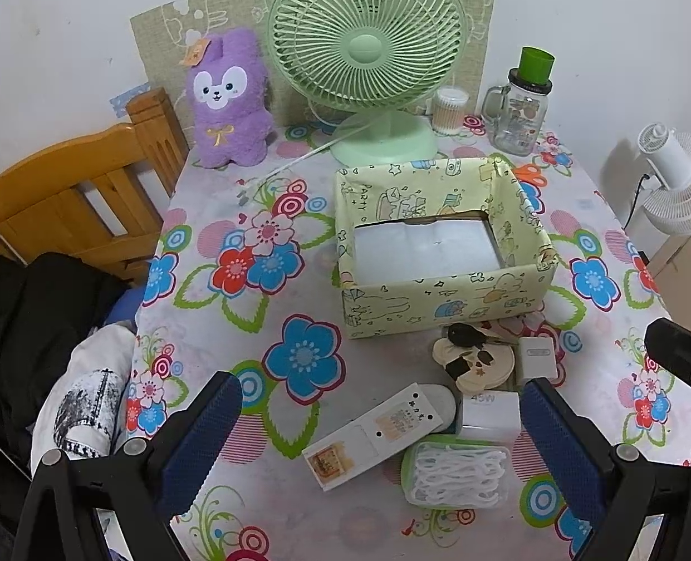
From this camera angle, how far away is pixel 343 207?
322mm

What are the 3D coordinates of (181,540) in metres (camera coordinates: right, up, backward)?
(-0.172, -0.258, -0.240)

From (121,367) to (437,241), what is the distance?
57.1 centimetres

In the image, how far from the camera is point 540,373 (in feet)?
0.938

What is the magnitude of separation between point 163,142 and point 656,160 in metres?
1.007

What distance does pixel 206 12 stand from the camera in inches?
14.85

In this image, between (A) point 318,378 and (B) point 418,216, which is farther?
(B) point 418,216

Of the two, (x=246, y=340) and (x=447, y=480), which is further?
(x=246, y=340)

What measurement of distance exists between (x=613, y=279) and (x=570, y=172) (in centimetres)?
22.6

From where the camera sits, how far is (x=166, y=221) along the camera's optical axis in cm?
47.2

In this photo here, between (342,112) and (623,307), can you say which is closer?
(623,307)

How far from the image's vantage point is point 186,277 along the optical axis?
1.348 feet

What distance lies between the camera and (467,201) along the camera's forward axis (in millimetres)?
389

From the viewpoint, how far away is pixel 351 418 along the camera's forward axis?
0.306 m

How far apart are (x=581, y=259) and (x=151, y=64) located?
74.0 centimetres

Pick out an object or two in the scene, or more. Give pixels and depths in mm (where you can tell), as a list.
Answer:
- white remote-like bar (376,438): 266 mm
- yellow patterned box (442,301): 289 mm
- green fan (367,51): 291 mm
- wooden chair (69,201)
- smaller white adapter (540,354): 296 mm

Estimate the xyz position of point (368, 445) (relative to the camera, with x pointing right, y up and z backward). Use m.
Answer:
(0.017, -0.139, -0.264)

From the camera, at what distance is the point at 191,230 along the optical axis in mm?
454
